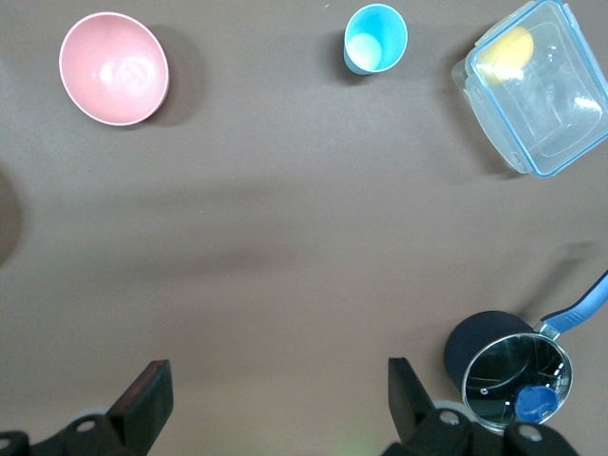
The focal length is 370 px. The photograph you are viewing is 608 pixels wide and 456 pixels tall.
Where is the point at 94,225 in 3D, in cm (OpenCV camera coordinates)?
(-33.2, -0.6, 57.2)

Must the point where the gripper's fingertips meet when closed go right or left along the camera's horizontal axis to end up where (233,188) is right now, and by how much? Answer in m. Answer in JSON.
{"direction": "left", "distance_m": 0.101}

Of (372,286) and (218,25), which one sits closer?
(218,25)

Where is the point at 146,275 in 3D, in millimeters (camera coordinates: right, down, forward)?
(-259, 75, 593)

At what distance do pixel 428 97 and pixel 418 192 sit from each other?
0.142 meters

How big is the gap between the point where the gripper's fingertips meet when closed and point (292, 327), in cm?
46.8

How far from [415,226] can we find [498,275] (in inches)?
6.68

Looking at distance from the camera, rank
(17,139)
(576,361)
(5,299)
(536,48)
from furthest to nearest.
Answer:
(576,361), (5,299), (17,139), (536,48)

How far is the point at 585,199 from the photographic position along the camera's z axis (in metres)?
0.585

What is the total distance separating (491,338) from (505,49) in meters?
0.408

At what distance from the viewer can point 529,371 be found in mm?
603

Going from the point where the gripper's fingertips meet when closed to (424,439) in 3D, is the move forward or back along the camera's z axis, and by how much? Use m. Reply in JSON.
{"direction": "back", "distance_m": 0.070}

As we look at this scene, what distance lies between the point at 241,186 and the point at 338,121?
17.6cm

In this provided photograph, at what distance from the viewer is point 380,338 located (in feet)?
2.069

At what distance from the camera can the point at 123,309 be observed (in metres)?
0.605

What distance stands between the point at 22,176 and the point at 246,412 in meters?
0.532

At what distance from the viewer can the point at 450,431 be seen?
98mm

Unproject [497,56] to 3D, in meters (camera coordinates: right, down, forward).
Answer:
(0.250, -0.227, 0.477)

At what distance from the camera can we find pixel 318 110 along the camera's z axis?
54.3 centimetres

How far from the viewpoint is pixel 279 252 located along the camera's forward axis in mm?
589

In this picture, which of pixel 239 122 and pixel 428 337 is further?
pixel 428 337

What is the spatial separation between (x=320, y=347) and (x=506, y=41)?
528 mm

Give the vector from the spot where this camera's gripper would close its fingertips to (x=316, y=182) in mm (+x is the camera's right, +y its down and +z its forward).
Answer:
(27, -131, 403)

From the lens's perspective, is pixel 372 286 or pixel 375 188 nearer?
pixel 375 188

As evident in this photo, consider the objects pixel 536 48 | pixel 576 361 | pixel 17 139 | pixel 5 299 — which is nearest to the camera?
pixel 536 48

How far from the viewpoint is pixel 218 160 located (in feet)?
1.820

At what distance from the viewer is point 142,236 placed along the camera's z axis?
0.578 m
